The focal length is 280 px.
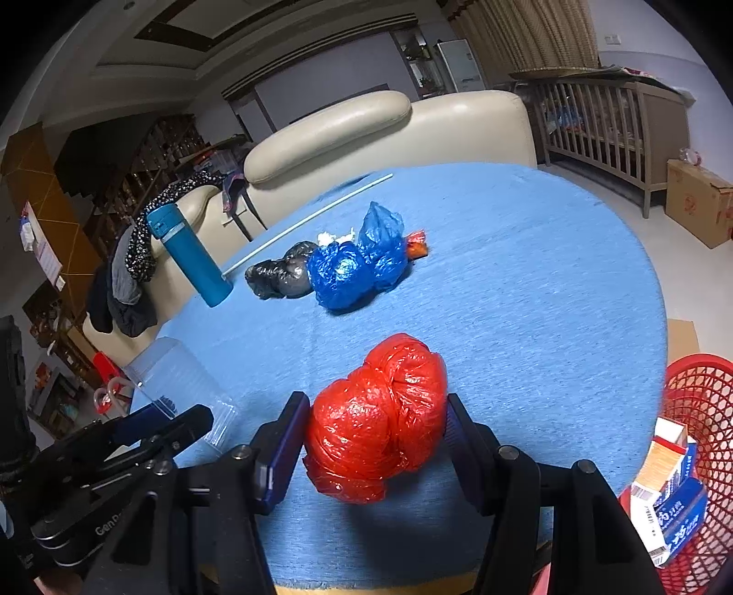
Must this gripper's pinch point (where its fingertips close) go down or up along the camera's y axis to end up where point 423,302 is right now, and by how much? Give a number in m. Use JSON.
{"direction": "up", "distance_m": 0.056}

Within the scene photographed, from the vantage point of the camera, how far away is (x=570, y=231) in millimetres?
257

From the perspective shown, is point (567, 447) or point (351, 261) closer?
point (567, 447)

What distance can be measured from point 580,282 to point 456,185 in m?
0.350

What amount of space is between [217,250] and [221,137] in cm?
431.6

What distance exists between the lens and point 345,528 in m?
0.142

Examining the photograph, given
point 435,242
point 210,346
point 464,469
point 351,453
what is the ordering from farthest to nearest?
1. point 210,346
2. point 435,242
3. point 351,453
4. point 464,469

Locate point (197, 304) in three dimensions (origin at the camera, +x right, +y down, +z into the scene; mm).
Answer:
(-396, -43, 558)

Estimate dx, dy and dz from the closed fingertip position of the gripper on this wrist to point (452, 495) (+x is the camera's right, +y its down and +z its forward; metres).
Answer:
(0.046, 0.063, 0.007)

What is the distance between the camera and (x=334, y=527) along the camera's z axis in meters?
0.144

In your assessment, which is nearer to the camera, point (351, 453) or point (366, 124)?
point (351, 453)

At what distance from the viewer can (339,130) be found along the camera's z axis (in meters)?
0.622

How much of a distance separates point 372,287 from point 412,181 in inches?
16.63

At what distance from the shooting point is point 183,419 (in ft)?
0.426

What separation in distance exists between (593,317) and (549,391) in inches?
3.19

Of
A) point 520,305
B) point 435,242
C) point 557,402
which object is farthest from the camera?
point 435,242

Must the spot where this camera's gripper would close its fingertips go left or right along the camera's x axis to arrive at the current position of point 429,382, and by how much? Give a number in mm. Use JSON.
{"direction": "right", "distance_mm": 24}

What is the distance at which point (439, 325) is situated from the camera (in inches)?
9.40

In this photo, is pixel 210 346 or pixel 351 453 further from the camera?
pixel 210 346

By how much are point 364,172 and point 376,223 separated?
56.5 cm

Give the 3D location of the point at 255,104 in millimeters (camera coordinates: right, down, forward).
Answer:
(-1840, -3492, 3204)

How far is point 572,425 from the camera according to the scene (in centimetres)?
13.2

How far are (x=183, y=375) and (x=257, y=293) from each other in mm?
275

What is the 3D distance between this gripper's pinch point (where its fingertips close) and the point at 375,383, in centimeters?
1.9

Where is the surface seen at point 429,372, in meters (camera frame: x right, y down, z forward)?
(0.025, 0.021, 0.118)

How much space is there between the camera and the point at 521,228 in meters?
0.296

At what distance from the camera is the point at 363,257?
275mm
